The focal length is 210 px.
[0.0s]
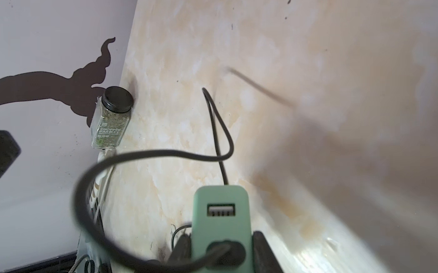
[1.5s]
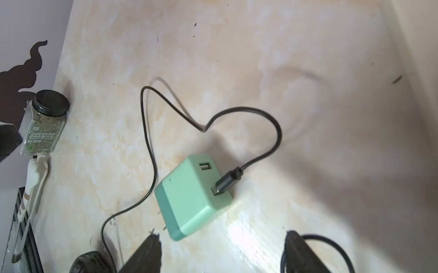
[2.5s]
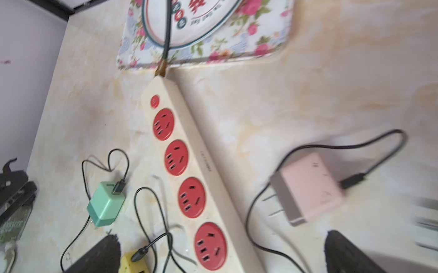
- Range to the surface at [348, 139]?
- The surface at [348, 139] has a depth from the camera of 0.178 meters.
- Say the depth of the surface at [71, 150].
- As far as I can tell, the surface at [71, 150] is 0.431 meters from the camera.
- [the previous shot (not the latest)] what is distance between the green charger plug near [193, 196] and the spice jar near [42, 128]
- Measured in 3D, the distance from the green charger plug near [193, 196] to the spice jar near [42, 128] is 0.324 meters.
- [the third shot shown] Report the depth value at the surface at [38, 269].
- Along the camera's viewing axis, the surface at [38, 269] is 0.419 meters out.
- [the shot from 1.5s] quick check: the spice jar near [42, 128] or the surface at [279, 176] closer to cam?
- Measured from the camera, the closer of the spice jar near [42, 128] and the surface at [279, 176] is the surface at [279, 176].
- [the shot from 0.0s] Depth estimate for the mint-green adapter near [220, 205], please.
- In camera coordinates, the mint-green adapter near [220, 205] has a depth of 0.099 meters.
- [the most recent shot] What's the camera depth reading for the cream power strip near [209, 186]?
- The range from the camera to the cream power strip near [209, 186] is 0.211 meters.
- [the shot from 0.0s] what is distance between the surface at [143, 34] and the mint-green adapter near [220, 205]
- Straight-line distance, the surface at [143, 34] to the mint-green adapter near [220, 205]: 0.303 meters.
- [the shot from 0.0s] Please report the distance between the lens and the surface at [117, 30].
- Measured from the camera, the surface at [117, 30] is 0.416 meters away.
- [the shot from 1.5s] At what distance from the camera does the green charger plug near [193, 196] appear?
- From where the picture was taken, the green charger plug near [193, 196] is about 0.140 meters away.
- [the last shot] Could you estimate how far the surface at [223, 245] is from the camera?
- The camera is separated from the surface at [223, 245] by 0.189 meters.
